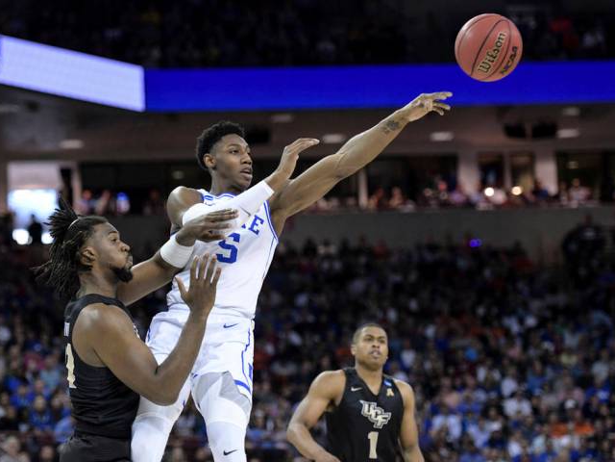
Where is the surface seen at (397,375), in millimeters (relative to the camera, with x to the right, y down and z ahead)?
(1447, 2330, 16396)

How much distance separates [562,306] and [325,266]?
16.0ft

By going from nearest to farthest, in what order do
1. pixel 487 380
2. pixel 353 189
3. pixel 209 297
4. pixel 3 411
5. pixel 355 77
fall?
pixel 209 297 → pixel 3 411 → pixel 487 380 → pixel 355 77 → pixel 353 189

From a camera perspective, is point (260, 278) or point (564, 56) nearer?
point (260, 278)

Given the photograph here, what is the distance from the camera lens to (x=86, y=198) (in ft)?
79.4

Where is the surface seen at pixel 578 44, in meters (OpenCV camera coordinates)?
(5.50, -3.78, 20.75)

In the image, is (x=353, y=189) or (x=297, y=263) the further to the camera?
(x=353, y=189)

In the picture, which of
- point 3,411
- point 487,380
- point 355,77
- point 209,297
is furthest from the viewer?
point 355,77

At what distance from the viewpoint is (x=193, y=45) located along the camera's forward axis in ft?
67.3

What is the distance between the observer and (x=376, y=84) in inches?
798

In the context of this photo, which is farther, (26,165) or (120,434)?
(26,165)

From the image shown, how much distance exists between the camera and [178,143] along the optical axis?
25.4m

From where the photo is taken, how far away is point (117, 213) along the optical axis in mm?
23896

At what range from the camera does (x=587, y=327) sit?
19714 mm

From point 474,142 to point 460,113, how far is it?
11.9ft

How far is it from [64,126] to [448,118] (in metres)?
8.64

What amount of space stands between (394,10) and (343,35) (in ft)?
5.31

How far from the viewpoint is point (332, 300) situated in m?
20.2

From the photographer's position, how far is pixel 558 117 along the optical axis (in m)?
23.1

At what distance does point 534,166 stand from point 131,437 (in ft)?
74.2

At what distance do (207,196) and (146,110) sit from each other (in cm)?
1454

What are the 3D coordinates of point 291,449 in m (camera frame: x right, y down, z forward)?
(-0.19, 2.63, 12.25)

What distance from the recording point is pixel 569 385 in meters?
16.6
